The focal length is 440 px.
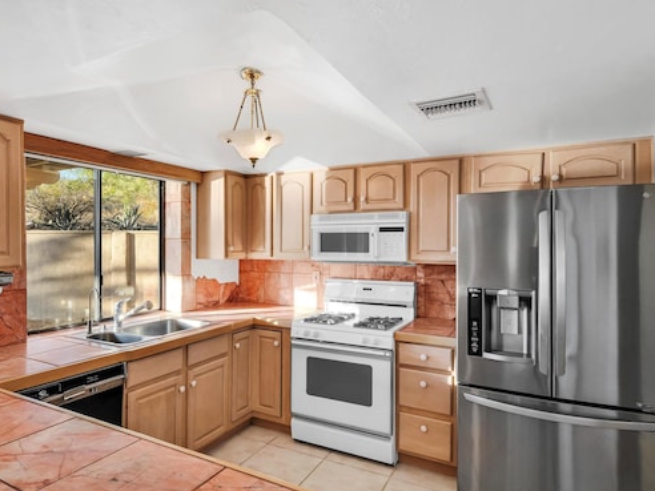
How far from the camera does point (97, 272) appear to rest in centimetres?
298

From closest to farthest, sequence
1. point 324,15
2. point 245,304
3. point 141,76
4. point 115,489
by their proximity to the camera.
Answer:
point 115,489 → point 324,15 → point 141,76 → point 245,304

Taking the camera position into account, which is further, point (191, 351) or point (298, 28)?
point (191, 351)

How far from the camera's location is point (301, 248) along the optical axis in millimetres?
3519

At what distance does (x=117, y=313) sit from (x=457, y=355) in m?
2.16

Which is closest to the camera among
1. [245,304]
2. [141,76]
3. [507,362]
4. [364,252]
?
[141,76]

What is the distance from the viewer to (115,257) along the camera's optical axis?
3.12m

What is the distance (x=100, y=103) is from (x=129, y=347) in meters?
1.28

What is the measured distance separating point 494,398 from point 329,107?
1.81 meters

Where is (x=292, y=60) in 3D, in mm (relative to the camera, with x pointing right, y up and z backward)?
(-147, 752, -1784)

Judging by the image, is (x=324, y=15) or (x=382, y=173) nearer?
(x=324, y=15)

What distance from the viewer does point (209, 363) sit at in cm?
286

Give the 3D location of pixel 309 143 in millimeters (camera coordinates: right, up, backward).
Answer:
(-126, 688, -2946)

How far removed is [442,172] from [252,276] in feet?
6.53

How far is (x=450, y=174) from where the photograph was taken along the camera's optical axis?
2.99 m

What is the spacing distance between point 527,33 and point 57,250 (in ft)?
9.19

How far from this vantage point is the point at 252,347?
3262 mm

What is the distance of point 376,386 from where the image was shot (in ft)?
9.11

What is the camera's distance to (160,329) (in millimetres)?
3136

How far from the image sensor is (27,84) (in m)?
1.73

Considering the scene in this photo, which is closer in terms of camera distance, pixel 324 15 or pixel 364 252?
pixel 324 15

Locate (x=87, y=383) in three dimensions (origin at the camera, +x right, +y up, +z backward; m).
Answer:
(-1.17, -0.67, -2.05)

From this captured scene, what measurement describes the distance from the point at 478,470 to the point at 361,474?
0.71 metres
